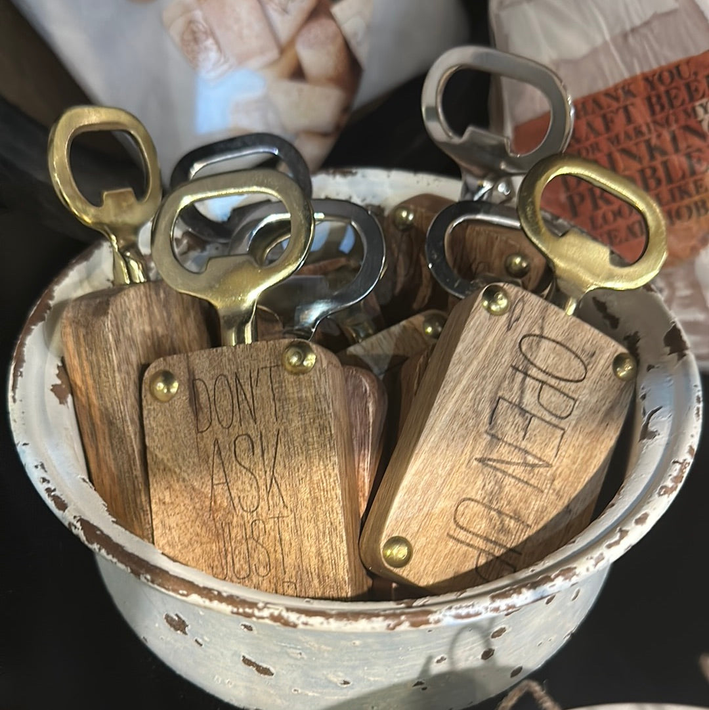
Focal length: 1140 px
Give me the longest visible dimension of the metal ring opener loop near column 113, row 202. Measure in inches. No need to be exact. 2 in
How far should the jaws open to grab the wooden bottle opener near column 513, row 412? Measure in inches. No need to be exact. 2 in
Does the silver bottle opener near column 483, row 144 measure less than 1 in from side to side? no
